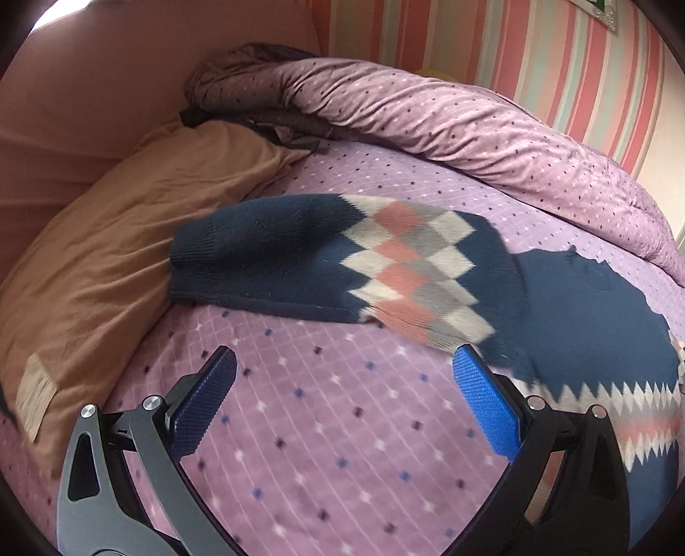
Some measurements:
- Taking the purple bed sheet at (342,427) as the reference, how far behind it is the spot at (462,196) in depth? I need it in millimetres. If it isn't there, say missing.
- It's 268 millimetres farther away.
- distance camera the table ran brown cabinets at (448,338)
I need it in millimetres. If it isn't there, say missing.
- missing
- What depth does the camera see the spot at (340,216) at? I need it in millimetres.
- Close to 286 millimetres.
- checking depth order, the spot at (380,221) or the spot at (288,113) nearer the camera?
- The spot at (380,221), it seems.
